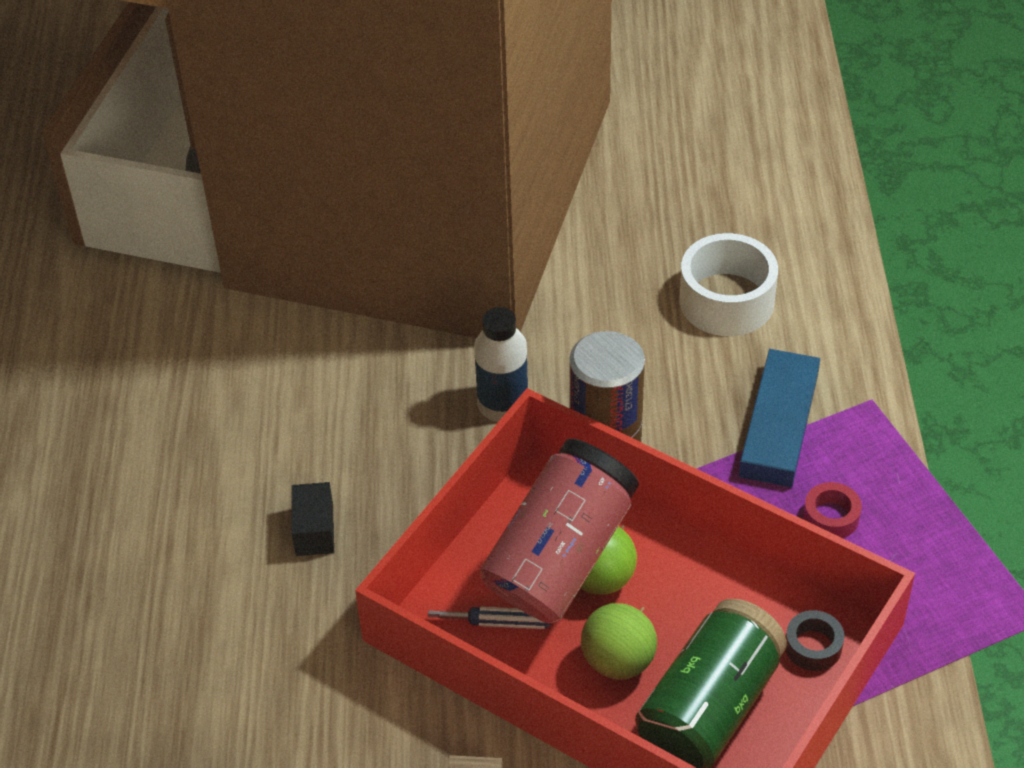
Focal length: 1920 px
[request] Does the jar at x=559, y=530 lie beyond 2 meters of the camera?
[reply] no
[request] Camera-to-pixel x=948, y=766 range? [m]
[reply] Looks like 1.54 meters.
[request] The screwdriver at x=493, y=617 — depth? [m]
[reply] Looks like 1.63 meters.
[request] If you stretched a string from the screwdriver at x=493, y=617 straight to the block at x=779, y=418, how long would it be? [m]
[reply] 0.33 meters
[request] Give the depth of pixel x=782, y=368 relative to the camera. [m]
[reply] Pixel x=782, y=368 sits about 1.79 meters away.
